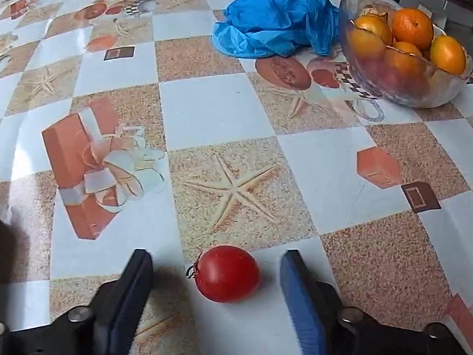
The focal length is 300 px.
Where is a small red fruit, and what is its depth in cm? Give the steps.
Position in the image: (225, 272)
Opposite edges: (199, 289), (253, 258)
Size in the image = √((253 − 199)² + (289 − 258)²) = 62 px
Physical size ≈ 2.4 cm
Distance = focal length × physical size ÷ size in the image = 300 × 2.4 ÷ 62 = 11.6 cm
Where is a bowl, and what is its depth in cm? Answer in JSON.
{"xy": [403, 77], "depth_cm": 17.2}
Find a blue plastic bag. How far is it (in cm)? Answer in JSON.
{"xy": [275, 17], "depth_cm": 21.7}
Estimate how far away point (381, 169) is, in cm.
16.2
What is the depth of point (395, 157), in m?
0.17
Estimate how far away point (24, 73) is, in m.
0.23
